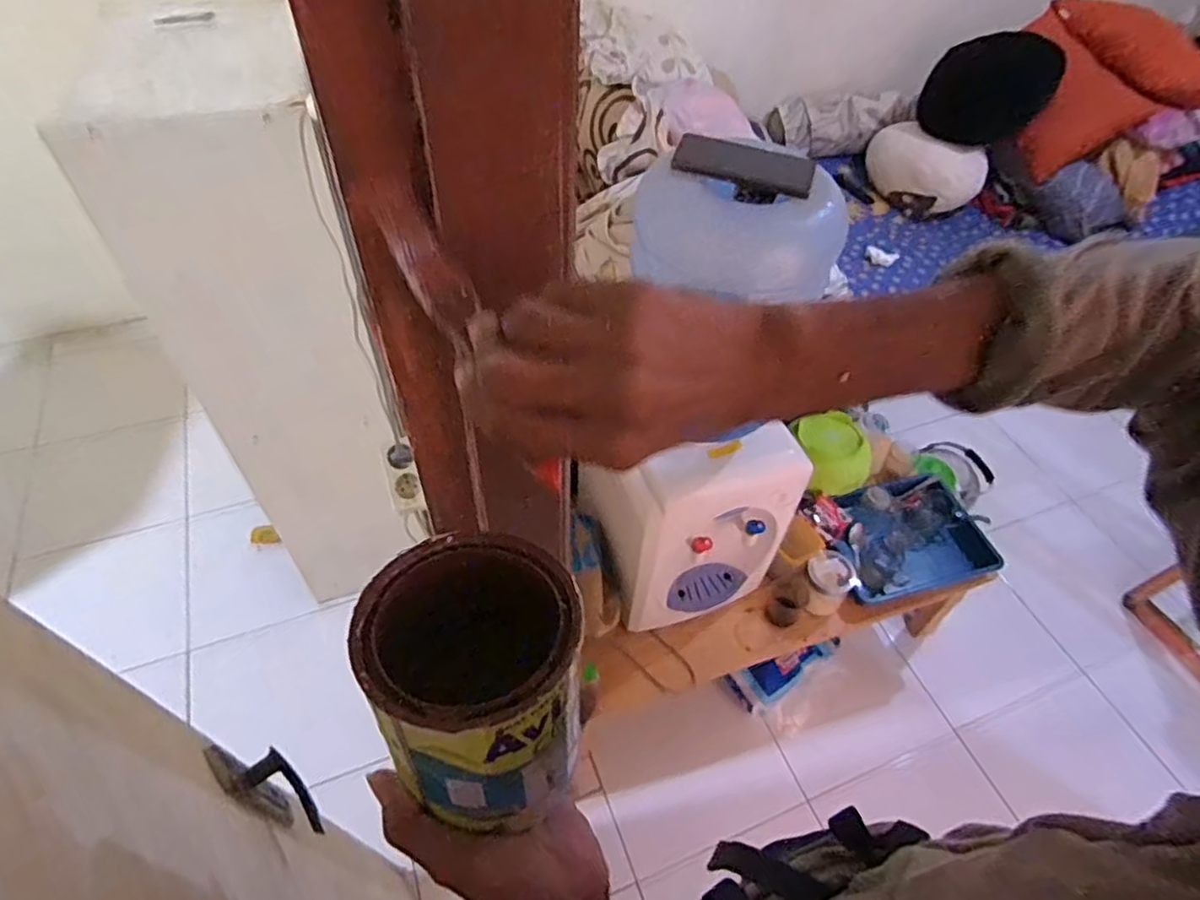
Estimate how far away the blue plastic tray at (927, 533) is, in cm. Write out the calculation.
Opposite edges: (850, 593), (1001, 555)
Physical span ≈ 33.9 cm
Span in the image = sqrt((1001 - 850)^2 + (593 - 555)^2) = 156 px
Focal length ≈ 650 px
Distance from the camera = focal length * physical span / span in the image = 650 * 33.9 / 156 = 141.2 cm
